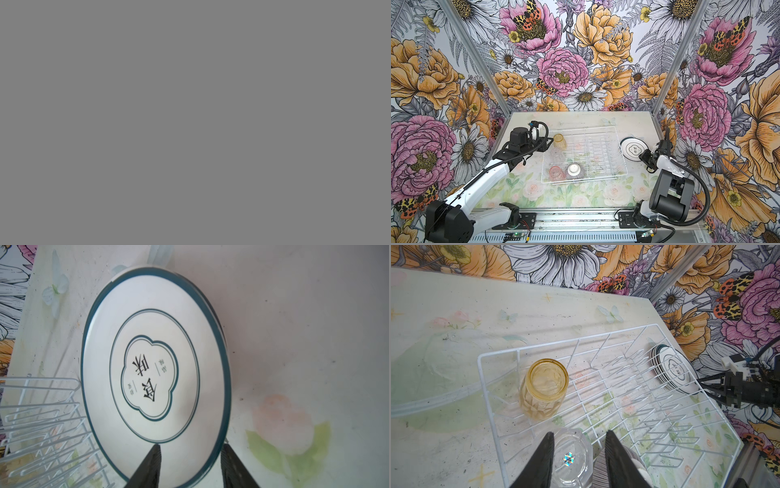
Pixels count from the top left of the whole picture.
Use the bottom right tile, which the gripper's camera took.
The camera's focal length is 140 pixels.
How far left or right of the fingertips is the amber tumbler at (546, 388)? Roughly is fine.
left 2 inches

